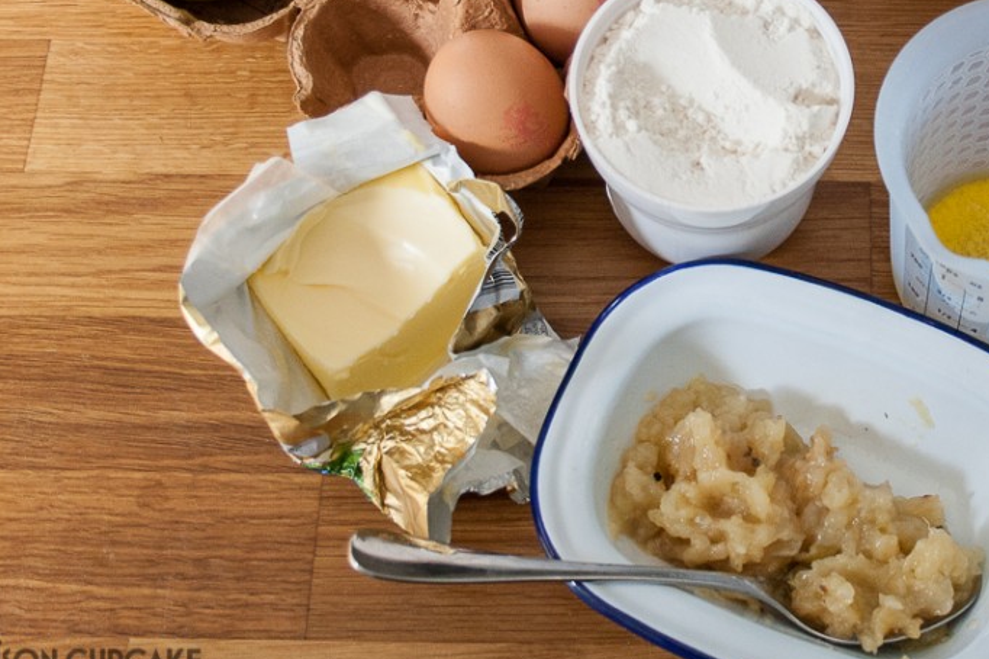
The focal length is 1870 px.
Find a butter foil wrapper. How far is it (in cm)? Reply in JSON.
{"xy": [389, 421], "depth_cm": 56.9}
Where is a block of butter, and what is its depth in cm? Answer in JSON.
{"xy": [374, 283], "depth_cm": 58.9}
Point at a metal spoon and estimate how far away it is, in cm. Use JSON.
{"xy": [508, 571], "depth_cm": 51.9}
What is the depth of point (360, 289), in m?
0.588
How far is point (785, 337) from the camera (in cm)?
58.3
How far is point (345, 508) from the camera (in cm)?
59.2
